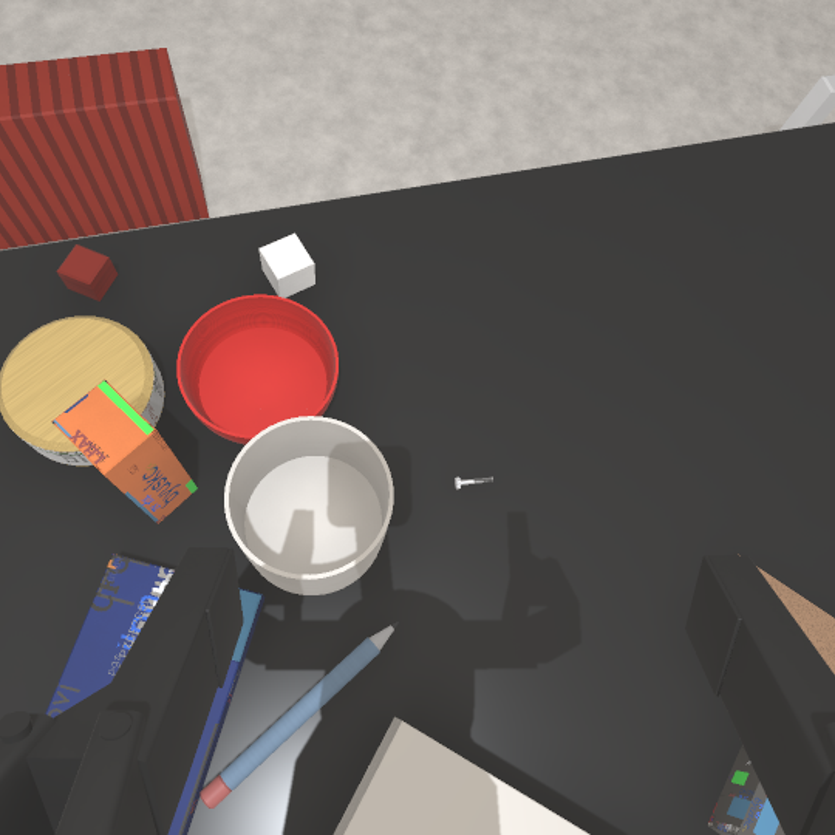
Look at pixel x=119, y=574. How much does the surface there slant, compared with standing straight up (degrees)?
90°.
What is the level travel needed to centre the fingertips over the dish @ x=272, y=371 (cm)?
18 cm.
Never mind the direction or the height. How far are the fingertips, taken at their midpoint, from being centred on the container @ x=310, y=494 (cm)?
8 cm.
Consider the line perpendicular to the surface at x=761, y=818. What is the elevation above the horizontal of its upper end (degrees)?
90°.
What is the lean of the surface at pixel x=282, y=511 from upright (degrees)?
90°.
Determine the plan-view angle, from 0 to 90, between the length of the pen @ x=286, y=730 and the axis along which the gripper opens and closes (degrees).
43°.
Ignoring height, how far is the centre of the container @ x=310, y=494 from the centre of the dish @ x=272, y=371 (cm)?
9 cm.
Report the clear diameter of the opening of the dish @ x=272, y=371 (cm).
9 cm.
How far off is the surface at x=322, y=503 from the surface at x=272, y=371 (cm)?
9 cm.
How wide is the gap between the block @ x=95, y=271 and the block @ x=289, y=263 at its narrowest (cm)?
9 cm.
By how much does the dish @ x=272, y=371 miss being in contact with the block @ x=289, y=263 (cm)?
2 cm.
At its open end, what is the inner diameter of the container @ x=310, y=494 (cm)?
8 cm.
